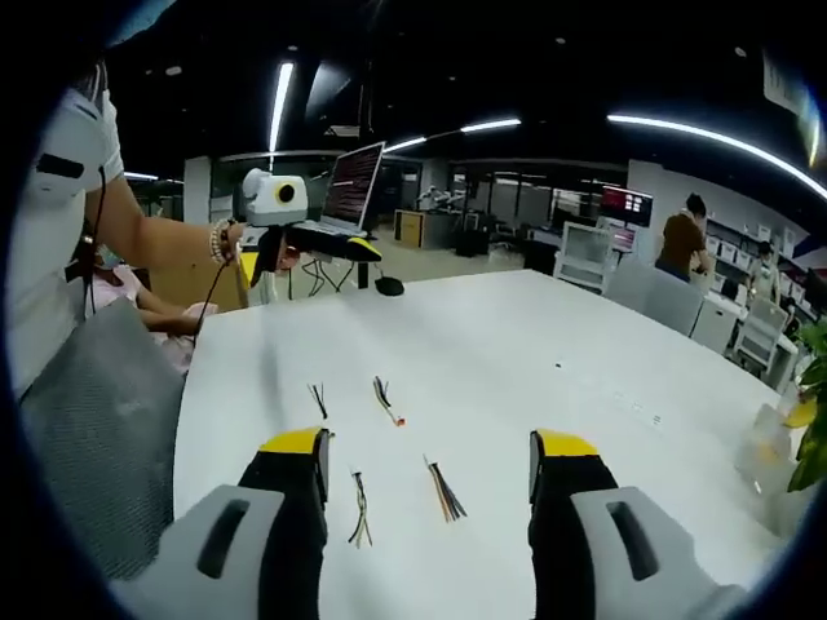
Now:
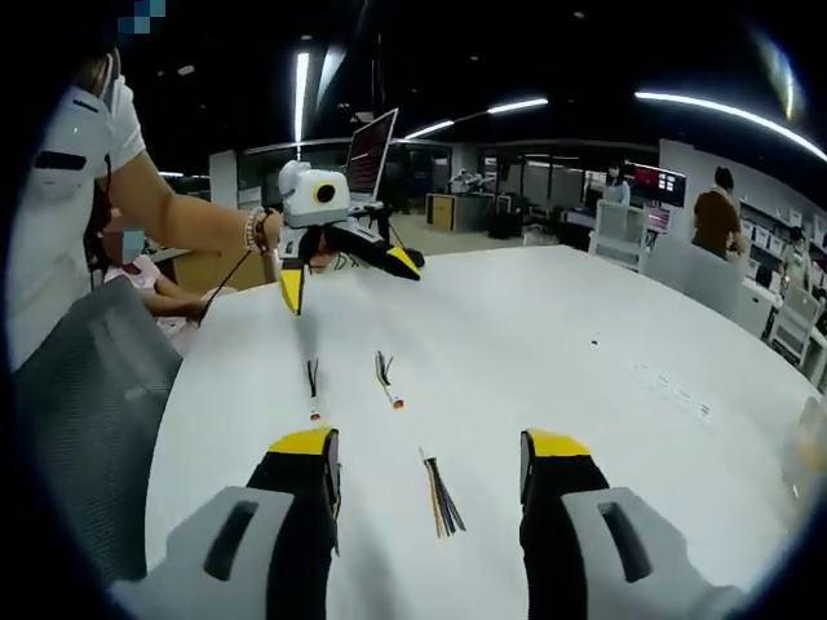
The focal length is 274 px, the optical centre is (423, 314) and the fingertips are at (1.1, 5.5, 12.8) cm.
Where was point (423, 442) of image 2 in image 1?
[426, 450]
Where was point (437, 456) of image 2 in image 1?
[438, 461]
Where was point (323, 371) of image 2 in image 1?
[327, 393]
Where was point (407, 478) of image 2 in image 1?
[413, 481]
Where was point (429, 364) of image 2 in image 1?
[420, 386]
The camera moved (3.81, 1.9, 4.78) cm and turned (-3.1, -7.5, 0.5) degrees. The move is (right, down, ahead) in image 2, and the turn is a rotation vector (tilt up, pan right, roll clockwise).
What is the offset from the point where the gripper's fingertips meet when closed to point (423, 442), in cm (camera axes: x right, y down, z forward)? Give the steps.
In image 1: (426, 450)
Lens distortion: small
With the camera's turn undone = (426, 450) rotated by (3.1, 7.5, -0.5) degrees = (463, 433)
Parallax in x = 463 - 423 = 40 px
Pixels from centre = 463 - 423 = 40 px
Depth = (focal length × move right - pixels from centre × move ahead) / parallax = (274 × 3.81 - 40 × 4.78) / 40 = (1043.94 - 191.2) / 40 = 852.74 / 40 = 21.3 cm
Right of the camera ≈ 0.0 cm
Down from the camera ≈ 10.8 cm
From the fingertips = (right, down, depth) - fingertips = (0.0, 10.8, 21.3) - (1.1, 5.5, 12.8) = (-1.1, 5.3, 8.5) cm
If I closed now, would that point be between the fingertips? no
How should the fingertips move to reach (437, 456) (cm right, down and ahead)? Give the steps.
In image 1: (438, 461)
Lens distortion: small
With the camera's turn undone = (438, 461) rotated by (3.1, 7.5, -0.5) degrees = (475, 444)
Parallax in x = 475 - 437 = 38 px
Pixels from centre = 475 - 423 = 52 px
Depth = (focal length × move right - pixels from centre × move ahead) / parallax = (274 × 3.81 - 52 × 4.78) / 38 = (1043.94 - 248.56) / 38 = 795.38 / 38 = 20.9 cm
Right of the camera ≈ 1.2 cm
Down from the camera ≈ 12.1 cm
From the fingertips = (right, down, depth) - fingertips = (1.2, 12.1, 20.9) - (1.1, 5.5, 12.8) = (0.1, 6.6, 8.1) cm
If I closed now, would that point be between the fingertips? no
